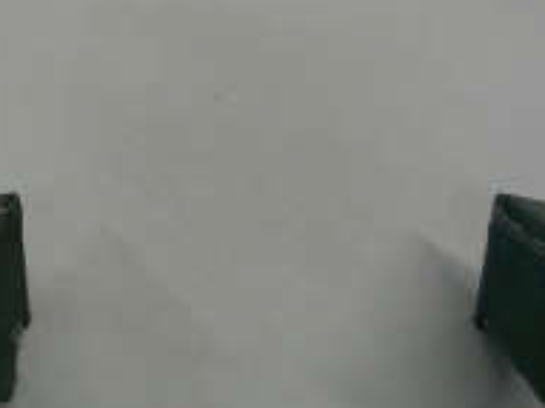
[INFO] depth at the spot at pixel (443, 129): 12.7 cm
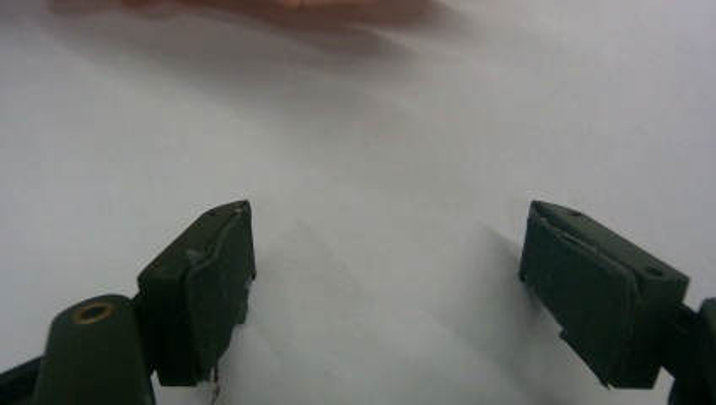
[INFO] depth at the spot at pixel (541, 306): 10.0 cm
